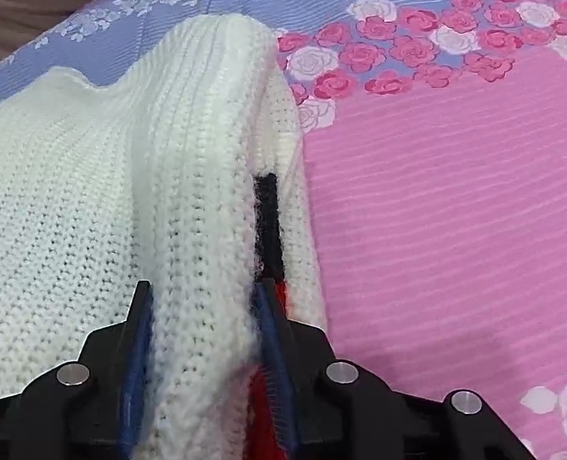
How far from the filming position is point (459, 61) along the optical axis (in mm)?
245

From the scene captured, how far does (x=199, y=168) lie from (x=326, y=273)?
0.079 metres

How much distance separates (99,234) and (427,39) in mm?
249

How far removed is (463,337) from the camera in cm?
15.5

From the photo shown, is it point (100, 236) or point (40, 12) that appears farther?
point (40, 12)

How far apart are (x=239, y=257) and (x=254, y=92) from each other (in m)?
0.078

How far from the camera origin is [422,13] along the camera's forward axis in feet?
0.927

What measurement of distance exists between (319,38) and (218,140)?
0.630ft

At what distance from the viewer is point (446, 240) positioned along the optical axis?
7.10 inches

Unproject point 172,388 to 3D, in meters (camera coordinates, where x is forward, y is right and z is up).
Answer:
(0.102, -0.027, -0.042)

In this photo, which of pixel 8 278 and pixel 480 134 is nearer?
pixel 8 278

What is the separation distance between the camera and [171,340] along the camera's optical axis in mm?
110

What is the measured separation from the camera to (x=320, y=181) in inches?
8.57

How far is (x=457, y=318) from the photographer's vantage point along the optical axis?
0.523ft

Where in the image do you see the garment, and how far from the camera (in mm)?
(39, 224), 145 mm

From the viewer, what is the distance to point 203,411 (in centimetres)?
10.3

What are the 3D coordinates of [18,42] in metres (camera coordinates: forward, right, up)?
(0.557, -0.440, 0.317)
